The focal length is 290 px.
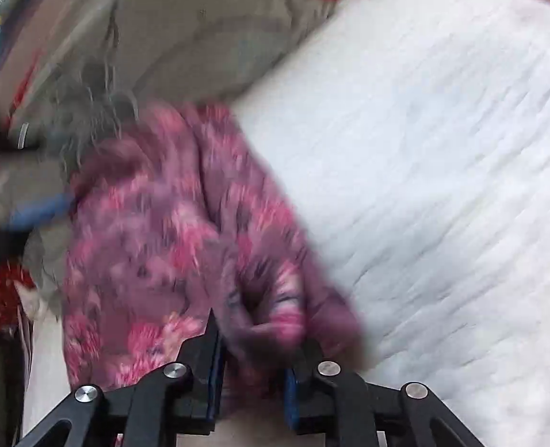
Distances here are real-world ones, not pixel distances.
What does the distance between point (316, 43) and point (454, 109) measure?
0.621ft

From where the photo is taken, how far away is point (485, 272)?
0.309 feet

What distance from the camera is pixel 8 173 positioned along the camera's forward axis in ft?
1.047

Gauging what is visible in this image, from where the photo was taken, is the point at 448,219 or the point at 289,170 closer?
the point at 448,219

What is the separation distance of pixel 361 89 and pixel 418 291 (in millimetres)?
144

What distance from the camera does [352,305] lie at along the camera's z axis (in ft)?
0.412

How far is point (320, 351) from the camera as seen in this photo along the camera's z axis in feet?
0.288

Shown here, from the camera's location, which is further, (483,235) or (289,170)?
(289,170)

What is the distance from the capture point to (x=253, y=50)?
0.912 ft

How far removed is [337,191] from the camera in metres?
0.161

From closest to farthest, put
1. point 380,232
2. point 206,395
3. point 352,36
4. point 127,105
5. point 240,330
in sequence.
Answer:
point 206,395
point 240,330
point 380,232
point 352,36
point 127,105

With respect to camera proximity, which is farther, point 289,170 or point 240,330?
point 289,170

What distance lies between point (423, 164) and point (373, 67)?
0.104 meters

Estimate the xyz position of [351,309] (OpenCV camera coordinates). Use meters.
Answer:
(0.035, 0.038, 0.124)

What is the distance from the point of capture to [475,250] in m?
0.100

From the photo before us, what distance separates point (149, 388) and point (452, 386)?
0.103 meters

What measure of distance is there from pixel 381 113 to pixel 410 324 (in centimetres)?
12.4

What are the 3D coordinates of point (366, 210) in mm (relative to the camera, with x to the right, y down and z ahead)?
(46, -7, 144)

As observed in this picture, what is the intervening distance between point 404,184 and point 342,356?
0.086m

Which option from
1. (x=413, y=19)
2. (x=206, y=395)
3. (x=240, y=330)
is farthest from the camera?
(x=413, y=19)

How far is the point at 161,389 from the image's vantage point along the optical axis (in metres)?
0.063

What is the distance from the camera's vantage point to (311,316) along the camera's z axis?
10.8 centimetres

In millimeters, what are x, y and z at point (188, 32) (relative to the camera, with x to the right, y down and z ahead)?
(-84, -204, 254)
